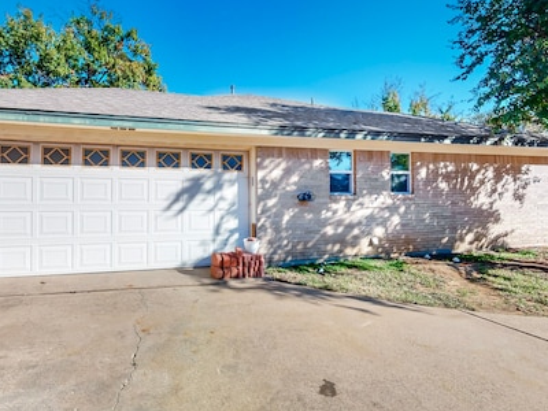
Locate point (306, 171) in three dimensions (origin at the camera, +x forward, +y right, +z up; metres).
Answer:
(7.54, 0.66, 0.78)

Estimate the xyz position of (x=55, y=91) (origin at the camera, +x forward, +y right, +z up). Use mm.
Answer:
(7509, -5400, 2827)

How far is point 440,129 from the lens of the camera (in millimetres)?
8943

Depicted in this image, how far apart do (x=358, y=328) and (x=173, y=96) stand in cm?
737

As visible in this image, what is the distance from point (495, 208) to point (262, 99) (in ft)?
23.6

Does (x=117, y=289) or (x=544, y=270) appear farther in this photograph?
(x=544, y=270)

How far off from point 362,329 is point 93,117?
5.11 meters

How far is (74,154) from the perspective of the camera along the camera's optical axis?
584 cm

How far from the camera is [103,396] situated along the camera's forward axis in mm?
2503

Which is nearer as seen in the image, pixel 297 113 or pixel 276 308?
pixel 276 308

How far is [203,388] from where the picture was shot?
2710mm

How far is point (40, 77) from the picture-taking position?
1669 centimetres

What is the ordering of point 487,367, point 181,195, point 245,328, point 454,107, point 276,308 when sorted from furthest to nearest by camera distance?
point 454,107
point 181,195
point 276,308
point 245,328
point 487,367

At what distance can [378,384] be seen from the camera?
2.94 meters

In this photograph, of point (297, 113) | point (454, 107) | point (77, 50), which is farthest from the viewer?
point (454, 107)

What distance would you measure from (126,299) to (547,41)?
784cm

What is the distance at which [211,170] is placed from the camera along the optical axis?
690 centimetres

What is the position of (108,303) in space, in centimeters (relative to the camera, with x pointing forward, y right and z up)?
(456, -237, -138)

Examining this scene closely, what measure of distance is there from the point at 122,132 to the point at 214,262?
2966 millimetres

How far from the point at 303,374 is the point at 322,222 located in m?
4.92

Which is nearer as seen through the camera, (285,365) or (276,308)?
(285,365)

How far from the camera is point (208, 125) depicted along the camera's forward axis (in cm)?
600

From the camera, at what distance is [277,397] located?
265cm
